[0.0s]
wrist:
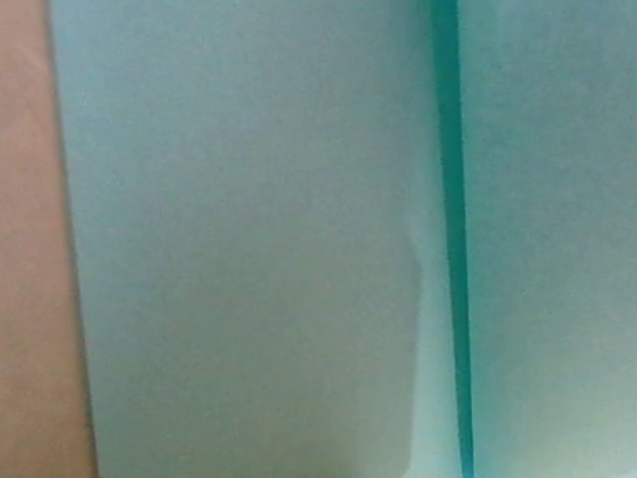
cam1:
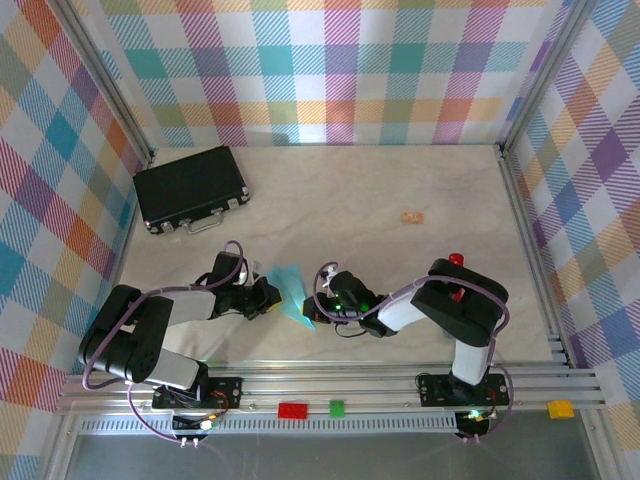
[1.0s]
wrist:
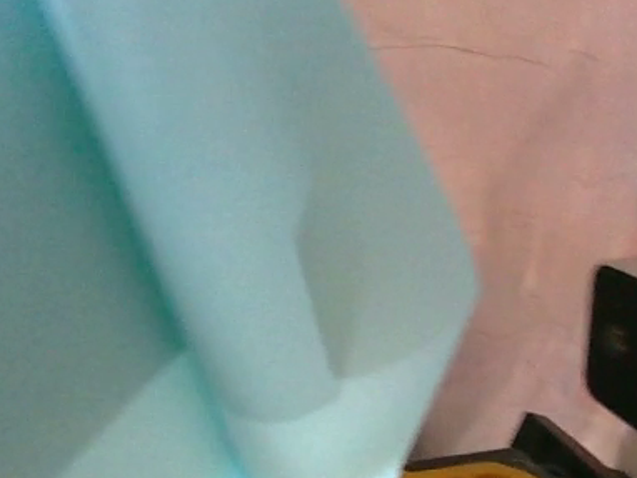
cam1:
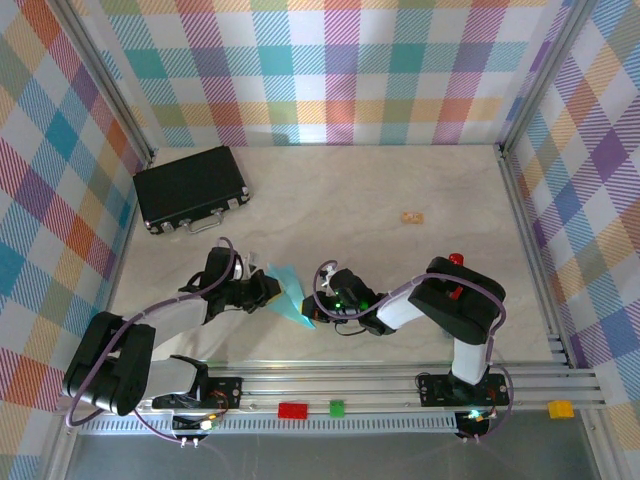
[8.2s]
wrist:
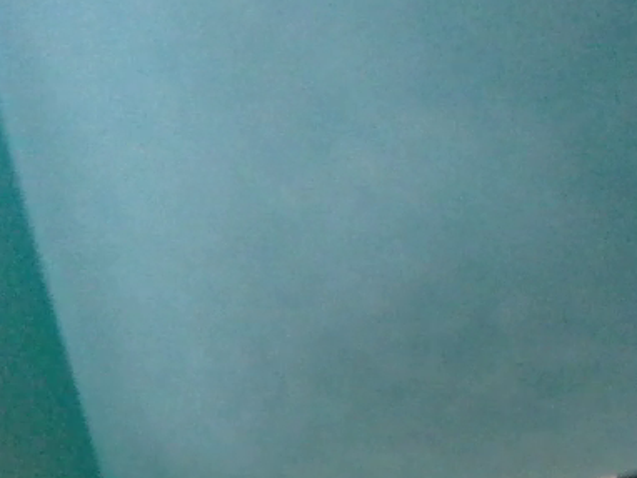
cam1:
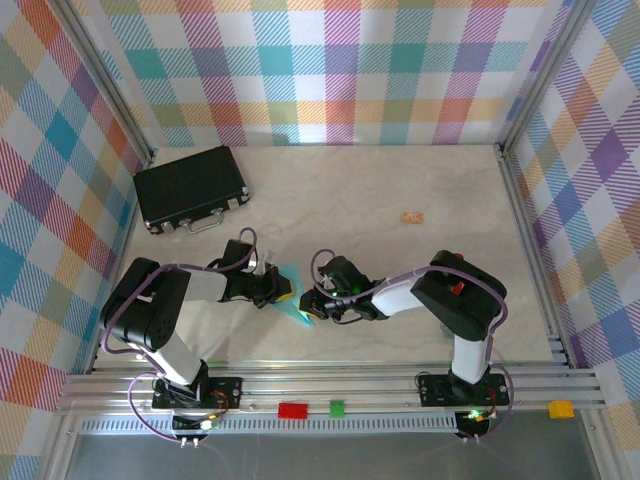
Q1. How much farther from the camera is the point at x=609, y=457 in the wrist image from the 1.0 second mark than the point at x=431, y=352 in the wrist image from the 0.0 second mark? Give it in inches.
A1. 12.5

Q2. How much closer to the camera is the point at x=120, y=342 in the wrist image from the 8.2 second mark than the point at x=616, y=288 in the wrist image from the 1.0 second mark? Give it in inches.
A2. 4.2

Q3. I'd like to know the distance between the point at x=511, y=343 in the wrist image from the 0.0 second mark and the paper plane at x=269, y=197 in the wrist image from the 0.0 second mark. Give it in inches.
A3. 1.6

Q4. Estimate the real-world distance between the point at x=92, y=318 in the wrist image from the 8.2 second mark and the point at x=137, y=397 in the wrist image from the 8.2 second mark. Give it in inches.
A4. 0.4

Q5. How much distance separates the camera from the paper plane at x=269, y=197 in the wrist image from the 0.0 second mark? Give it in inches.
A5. 2.4

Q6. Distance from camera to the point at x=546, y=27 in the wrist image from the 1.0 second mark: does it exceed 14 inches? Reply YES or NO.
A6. NO.

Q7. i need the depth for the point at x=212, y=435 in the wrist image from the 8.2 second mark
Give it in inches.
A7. 2.6

